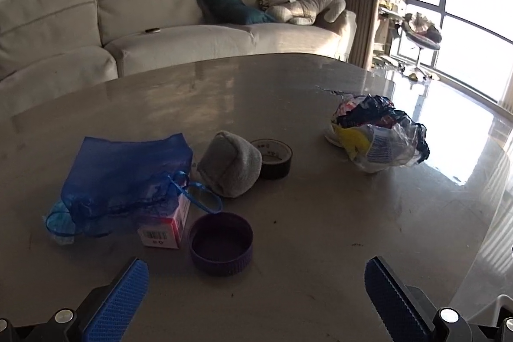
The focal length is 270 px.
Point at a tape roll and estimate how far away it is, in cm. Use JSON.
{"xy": [275, 158], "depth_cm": 27.4}
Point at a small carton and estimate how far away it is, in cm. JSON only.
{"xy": [167, 229], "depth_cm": 17.5}
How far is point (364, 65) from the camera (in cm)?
190.0
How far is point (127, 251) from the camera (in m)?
0.185
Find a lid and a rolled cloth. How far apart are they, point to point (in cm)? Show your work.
Lid: pixel (222, 242), depth ≈ 19.3 cm
Rolled cloth: pixel (230, 164), depth ≈ 22.0 cm
Difference across the image ≈ 6.0 cm
Depth difference = 22.0 - 19.3 = 2.7 cm
Straight-line distance = √(difference across the image² + depth difference²) = √(6.0² + 2.7²) = 6.6 cm
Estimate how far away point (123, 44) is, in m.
1.048
